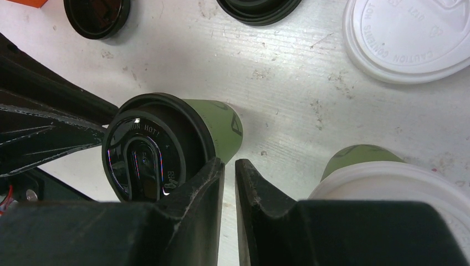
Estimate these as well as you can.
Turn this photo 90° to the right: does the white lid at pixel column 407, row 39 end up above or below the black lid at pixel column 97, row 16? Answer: Below.
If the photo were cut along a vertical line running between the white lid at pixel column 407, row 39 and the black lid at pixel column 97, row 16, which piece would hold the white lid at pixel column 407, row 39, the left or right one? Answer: Right.
